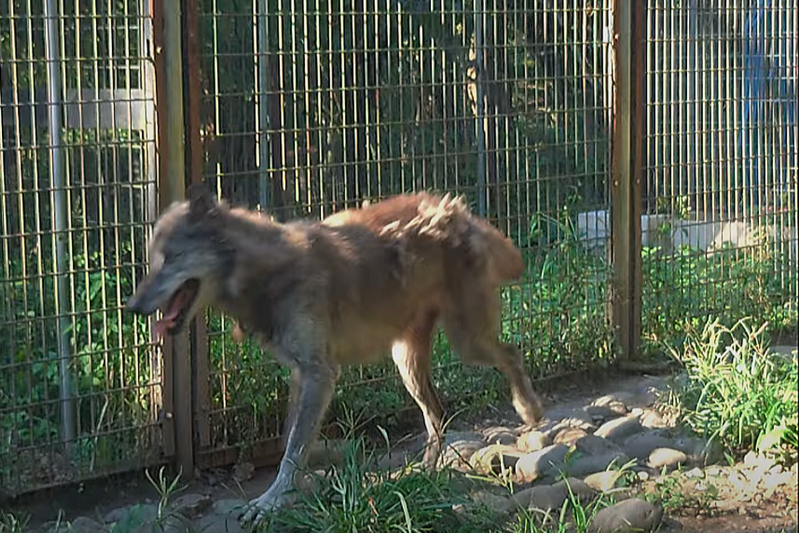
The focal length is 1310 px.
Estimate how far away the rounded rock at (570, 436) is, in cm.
674.2
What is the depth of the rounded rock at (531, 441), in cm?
664.5
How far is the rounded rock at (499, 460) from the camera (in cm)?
624.2
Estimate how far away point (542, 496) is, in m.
5.562
